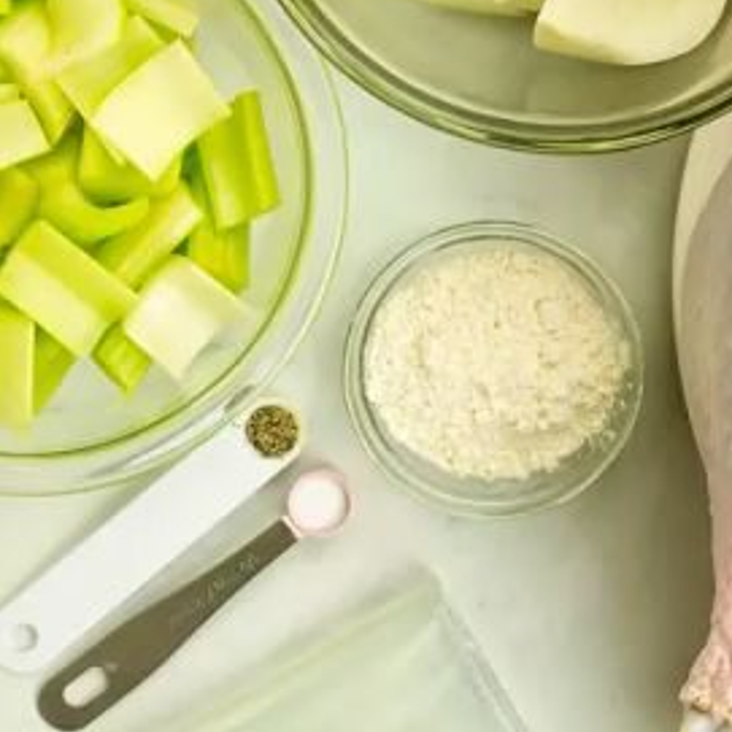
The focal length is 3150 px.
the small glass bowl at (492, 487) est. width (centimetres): 8.6
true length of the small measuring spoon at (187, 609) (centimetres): 11.0
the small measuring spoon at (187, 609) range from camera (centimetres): 91.0
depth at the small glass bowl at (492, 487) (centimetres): 92.2
